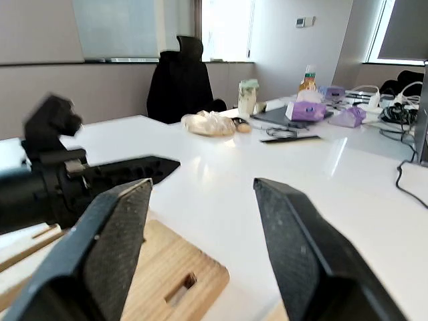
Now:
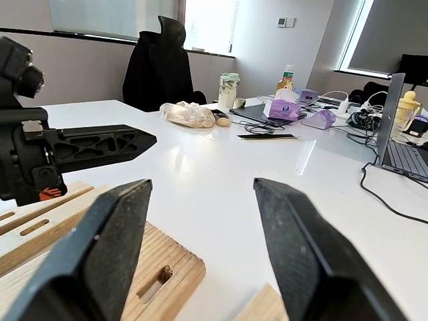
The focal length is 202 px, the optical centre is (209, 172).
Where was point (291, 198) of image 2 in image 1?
on the gripper
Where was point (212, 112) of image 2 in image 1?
[232, 119]
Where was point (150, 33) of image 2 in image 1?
[169, 52]
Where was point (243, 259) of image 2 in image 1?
[267, 266]
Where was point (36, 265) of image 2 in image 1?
hidden
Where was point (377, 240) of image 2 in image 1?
[416, 244]
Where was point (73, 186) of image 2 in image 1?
hidden
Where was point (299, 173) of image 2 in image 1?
[327, 176]
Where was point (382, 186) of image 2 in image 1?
[421, 185]
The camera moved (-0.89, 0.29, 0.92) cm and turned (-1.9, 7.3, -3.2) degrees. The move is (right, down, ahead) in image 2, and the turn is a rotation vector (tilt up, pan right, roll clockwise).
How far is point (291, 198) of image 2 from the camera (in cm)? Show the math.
Match in image 1: it moves with the camera, so can't triangulate
Depth ≈ 7.2 cm
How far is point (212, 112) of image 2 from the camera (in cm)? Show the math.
Match in image 1: (232, 119)
Lens distortion: small
With the camera's turn undone = (232, 119) rotated by (1.9, -7.3, 3.2) degrees = (209, 113)
Parallax in x = 209 - 212 = -3 px, too small to triangulate
Depth ≈ 71.1 cm
